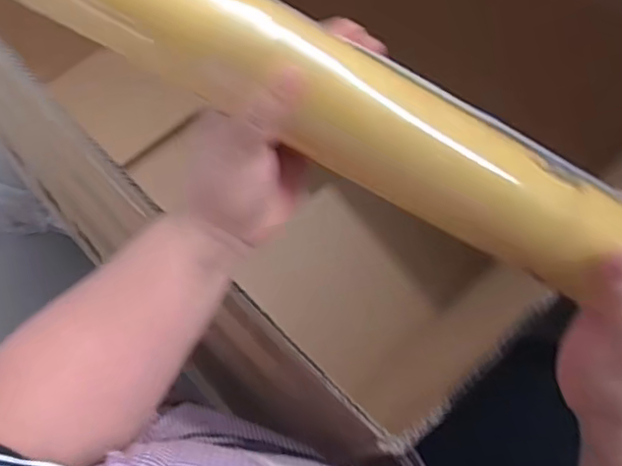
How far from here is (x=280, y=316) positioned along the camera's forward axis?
3.746 feet

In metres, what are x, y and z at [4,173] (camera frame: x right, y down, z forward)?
(-0.684, -0.133, 1.148)

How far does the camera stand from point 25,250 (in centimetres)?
124.9

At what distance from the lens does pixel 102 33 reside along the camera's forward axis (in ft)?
0.959

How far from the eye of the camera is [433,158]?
336 millimetres

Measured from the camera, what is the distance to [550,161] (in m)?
0.355

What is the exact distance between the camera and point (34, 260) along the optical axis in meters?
1.262

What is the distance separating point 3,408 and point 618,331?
34.0 cm

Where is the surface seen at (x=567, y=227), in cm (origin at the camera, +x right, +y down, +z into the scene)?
(12.9, -0.5, 34.1)

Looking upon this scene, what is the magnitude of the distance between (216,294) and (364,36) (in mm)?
178

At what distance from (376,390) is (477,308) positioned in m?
0.295

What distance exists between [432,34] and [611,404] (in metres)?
0.807

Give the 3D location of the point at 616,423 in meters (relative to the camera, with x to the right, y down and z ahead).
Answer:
(0.162, 0.104, 0.374)

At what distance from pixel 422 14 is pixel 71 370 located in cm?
91.6

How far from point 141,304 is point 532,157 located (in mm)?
234

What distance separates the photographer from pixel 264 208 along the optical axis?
1.100ft

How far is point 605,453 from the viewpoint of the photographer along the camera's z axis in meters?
0.388

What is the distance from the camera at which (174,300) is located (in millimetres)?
332
